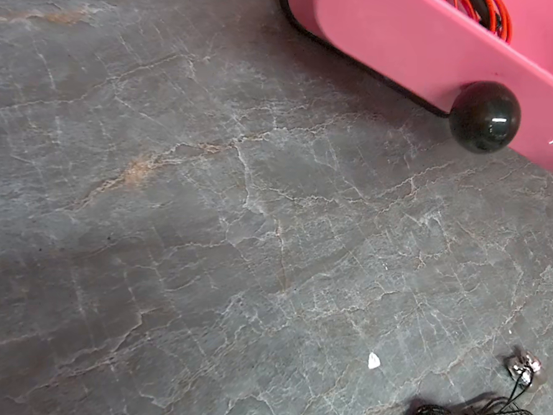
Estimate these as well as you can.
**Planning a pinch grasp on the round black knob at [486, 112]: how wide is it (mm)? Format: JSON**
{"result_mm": 29}

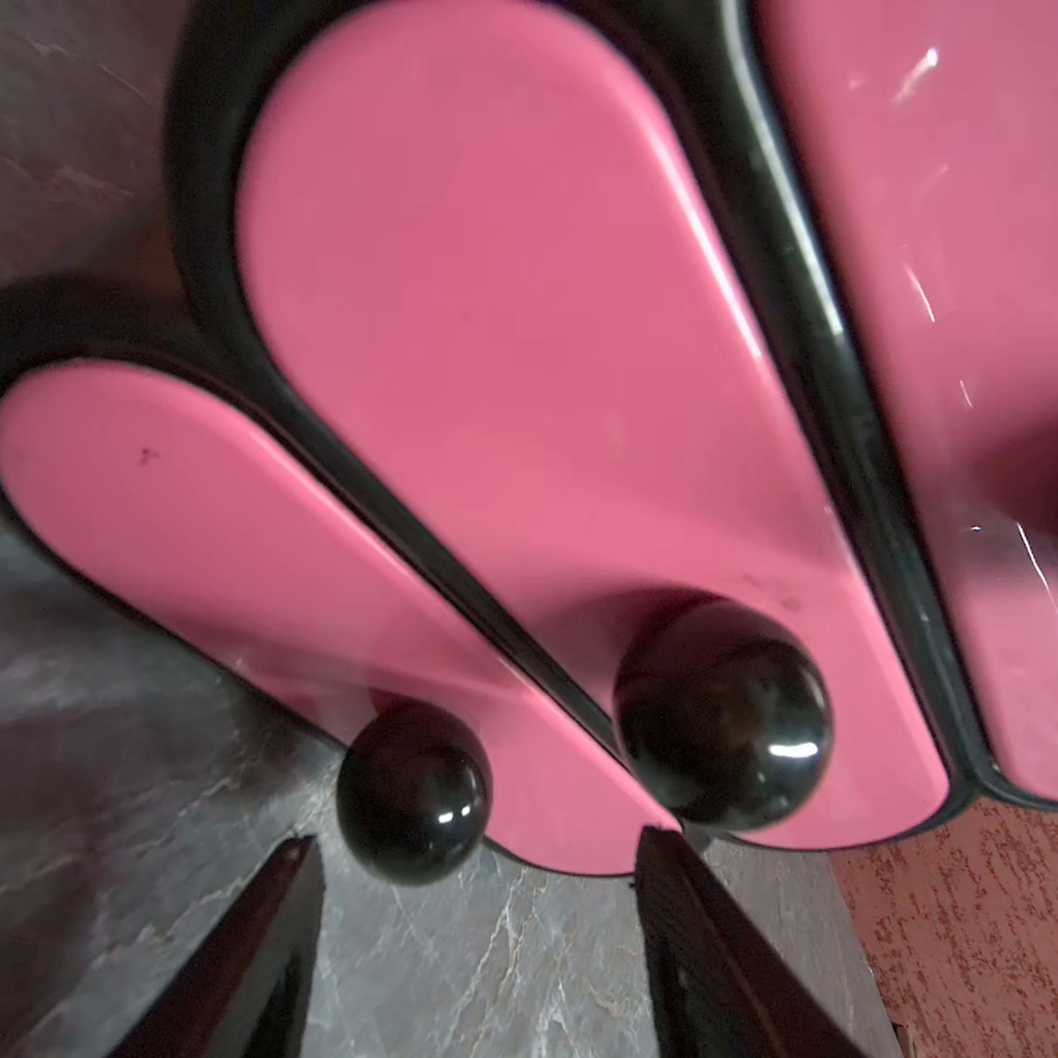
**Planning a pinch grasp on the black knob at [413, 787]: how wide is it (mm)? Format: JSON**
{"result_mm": 29}

